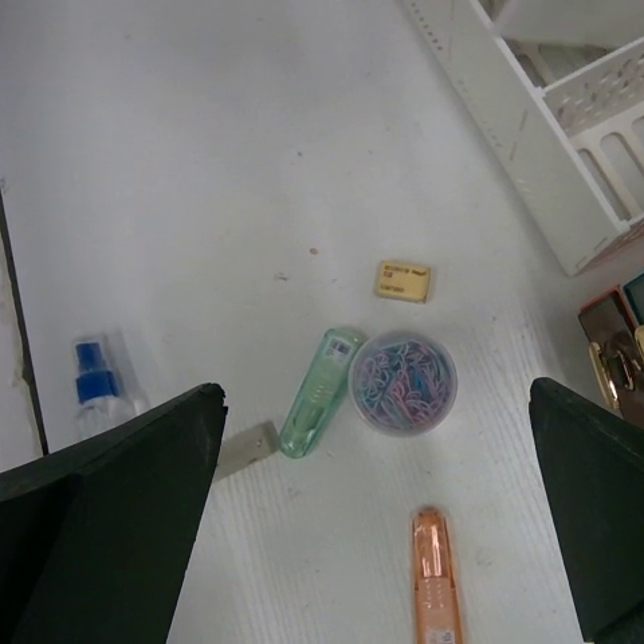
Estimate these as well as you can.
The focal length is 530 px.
the yellow eraser left-right relation to gripper: right
gripper advance to level with the yellow eraser: 15.7 cm
